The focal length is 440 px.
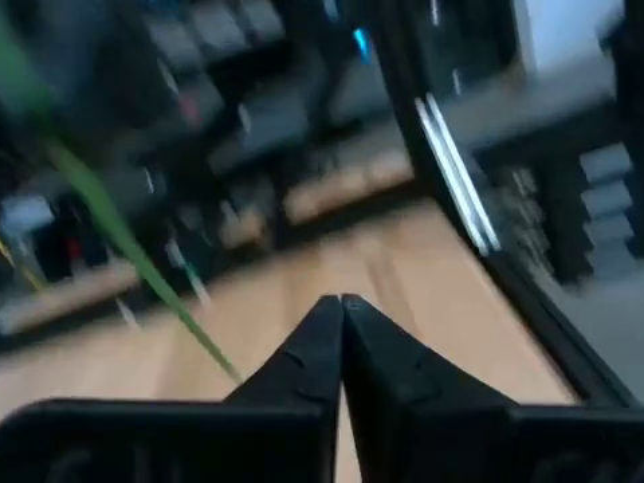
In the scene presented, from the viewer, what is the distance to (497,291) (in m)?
0.37

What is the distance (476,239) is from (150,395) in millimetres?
354

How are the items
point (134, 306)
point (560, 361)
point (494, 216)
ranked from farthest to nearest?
1. point (134, 306)
2. point (494, 216)
3. point (560, 361)

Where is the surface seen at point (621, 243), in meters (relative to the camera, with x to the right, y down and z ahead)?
(0.357, 0.003, 0.543)

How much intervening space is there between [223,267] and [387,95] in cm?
28.2

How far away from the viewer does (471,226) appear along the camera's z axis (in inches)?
17.04

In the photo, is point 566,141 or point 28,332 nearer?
point 566,141

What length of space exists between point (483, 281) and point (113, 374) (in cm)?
40.4

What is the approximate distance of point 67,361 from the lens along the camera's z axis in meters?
0.54

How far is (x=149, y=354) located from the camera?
481mm

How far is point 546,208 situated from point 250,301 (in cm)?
36.0

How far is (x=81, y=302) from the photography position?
2.072 feet

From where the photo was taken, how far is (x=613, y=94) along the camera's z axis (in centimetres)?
51.2

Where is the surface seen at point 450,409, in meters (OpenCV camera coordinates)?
(0.016, 0.022, 0.057)

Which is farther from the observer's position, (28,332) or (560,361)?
(28,332)

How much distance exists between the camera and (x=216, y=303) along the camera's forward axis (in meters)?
0.51

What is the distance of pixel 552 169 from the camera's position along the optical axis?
50.1 centimetres
